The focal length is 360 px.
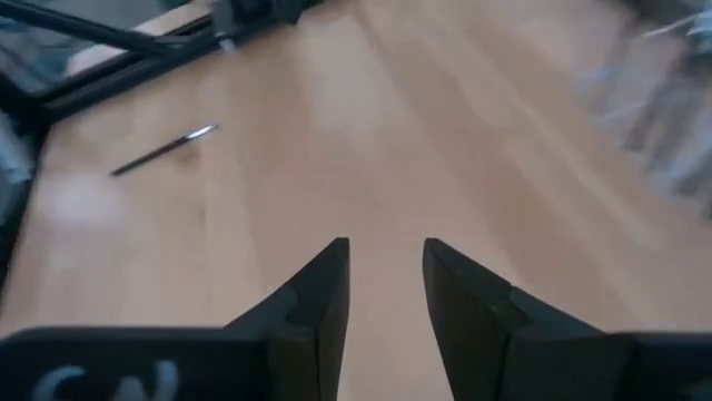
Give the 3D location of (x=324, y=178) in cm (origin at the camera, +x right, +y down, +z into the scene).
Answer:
(-3.2, -2.2, 36.5)

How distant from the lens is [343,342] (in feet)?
0.293

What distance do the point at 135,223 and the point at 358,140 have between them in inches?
10.47

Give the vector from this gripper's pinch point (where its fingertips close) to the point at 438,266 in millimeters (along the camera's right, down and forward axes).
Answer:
(10, -2, -19)

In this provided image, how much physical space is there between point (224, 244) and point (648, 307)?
34.1 cm

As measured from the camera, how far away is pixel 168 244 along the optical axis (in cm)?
37.0

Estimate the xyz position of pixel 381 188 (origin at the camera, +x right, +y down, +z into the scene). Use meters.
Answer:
(0.023, -0.011, 0.340)

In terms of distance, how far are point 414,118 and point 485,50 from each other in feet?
0.413

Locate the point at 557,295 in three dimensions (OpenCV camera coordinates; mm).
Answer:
(142, 67, 252)

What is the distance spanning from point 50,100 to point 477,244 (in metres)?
0.659

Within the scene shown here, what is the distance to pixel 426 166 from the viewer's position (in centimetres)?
34.3

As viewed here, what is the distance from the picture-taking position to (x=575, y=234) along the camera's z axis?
0.273 m

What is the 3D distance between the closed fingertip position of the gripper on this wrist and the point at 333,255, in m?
0.025

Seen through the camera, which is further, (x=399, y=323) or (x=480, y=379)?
(x=399, y=323)

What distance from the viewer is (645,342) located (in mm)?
36

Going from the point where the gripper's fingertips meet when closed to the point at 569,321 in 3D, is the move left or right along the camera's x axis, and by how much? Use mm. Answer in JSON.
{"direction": "right", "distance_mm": 27}

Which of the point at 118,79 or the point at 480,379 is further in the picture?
the point at 118,79

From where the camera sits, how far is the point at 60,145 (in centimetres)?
53.9

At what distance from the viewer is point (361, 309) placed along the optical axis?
282 millimetres

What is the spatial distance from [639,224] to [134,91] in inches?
26.28

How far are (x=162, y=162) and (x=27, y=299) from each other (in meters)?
0.199

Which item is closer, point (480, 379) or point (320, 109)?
point (480, 379)

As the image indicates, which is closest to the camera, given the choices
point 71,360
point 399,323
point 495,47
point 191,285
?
point 71,360

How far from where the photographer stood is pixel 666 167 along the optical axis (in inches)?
10.83

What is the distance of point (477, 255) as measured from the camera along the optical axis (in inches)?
11.12

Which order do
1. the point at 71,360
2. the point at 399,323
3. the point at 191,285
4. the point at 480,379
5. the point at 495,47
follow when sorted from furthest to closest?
the point at 495,47 → the point at 191,285 → the point at 399,323 → the point at 480,379 → the point at 71,360

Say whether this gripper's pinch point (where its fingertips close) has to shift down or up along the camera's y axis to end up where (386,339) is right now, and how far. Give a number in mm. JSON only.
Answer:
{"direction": "down", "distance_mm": 83}
